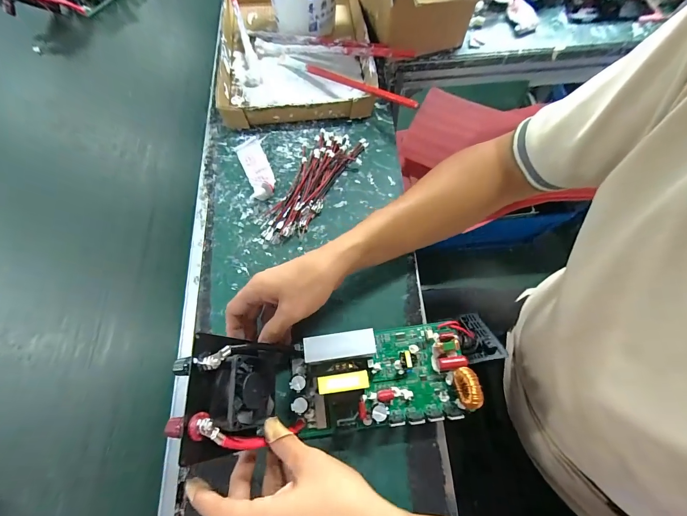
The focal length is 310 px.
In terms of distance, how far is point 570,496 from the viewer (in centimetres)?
37.4

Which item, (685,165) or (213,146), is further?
(213,146)

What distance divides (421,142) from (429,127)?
0.198 ft

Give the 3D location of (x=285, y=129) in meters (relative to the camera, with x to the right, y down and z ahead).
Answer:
(-0.087, -0.194, 0.465)

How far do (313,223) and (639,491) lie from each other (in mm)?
415

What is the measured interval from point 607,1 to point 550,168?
1.573 ft

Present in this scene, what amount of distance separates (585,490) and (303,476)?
34.6cm

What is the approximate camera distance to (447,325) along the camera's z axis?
0.350m

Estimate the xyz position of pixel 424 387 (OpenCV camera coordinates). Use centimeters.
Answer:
(8.7, 13.9, 33.0)

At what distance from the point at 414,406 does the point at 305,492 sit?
0.464ft

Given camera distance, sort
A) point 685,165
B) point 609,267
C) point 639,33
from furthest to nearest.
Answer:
point 639,33 → point 609,267 → point 685,165

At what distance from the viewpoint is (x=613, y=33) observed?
512 mm

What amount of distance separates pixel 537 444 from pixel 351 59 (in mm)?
621

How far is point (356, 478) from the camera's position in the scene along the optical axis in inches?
9.32

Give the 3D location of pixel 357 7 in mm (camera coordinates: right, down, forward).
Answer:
(27, -491, 602)

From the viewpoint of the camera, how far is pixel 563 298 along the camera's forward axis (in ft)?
1.018

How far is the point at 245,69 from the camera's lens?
0.506 meters

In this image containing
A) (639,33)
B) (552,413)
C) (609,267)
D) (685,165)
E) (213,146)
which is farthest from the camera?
(639,33)

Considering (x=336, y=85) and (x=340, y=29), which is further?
(x=340, y=29)

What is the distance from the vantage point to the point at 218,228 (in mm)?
408

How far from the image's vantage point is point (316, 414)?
0.321 m

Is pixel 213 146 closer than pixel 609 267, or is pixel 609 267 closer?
pixel 609 267

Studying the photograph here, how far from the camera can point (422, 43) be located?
53.2 centimetres
